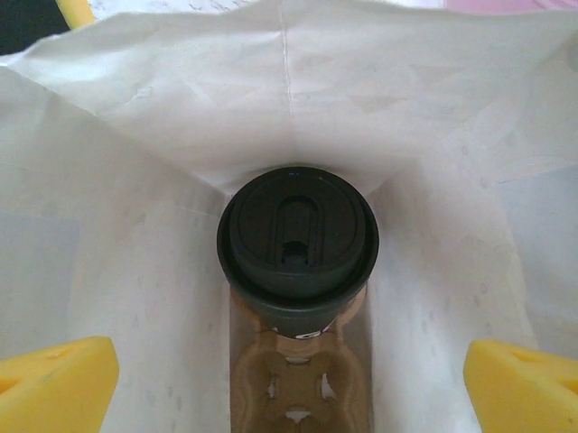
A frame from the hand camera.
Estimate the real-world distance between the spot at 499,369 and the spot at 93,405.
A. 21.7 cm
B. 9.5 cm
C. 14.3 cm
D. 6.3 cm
B.
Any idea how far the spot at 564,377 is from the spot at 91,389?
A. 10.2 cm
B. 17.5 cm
A.
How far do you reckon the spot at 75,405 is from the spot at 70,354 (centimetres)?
1.1 cm
